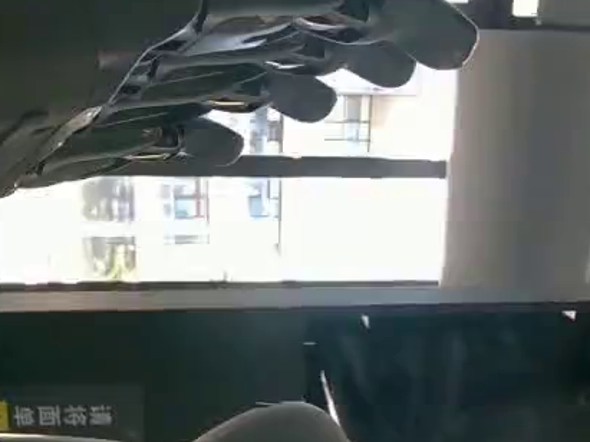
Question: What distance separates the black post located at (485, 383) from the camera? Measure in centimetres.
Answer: 39.5 centimetres.

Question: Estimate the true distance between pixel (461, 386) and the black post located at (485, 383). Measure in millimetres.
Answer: 17 millimetres.

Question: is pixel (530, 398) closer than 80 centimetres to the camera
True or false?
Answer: True.

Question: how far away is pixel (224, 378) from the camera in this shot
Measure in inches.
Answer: 14.3 inches.

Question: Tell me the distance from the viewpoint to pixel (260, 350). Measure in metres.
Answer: 0.365 metres.

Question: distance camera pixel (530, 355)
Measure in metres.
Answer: 0.398 metres.

